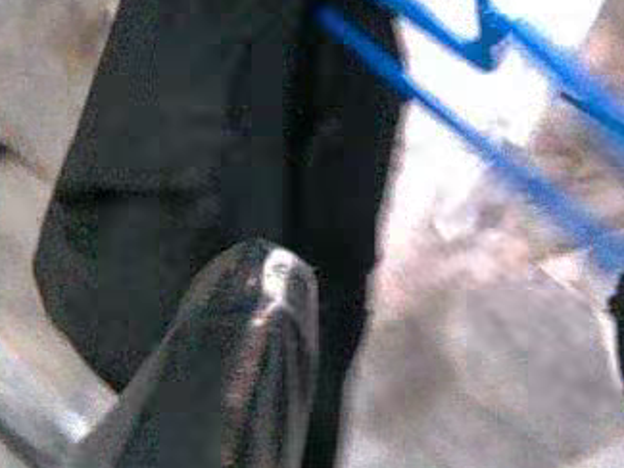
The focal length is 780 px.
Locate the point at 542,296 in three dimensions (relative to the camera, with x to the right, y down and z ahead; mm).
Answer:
(363, 99, 1176)

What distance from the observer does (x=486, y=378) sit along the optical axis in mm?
1061

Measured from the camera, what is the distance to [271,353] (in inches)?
2.90

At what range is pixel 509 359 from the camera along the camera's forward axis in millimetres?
1086

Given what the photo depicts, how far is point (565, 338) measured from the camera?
1125mm

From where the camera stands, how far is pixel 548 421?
102.3 centimetres

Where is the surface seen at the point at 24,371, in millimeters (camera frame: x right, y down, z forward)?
(-351, 171, 997)

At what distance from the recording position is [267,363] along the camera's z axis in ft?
0.235

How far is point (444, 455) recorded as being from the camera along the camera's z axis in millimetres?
974

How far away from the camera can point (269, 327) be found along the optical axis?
0.077 metres

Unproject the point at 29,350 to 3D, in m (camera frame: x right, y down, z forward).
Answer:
(-0.352, 0.148, 1.018)

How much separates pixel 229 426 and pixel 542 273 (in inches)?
47.64

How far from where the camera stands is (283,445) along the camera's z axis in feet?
0.248
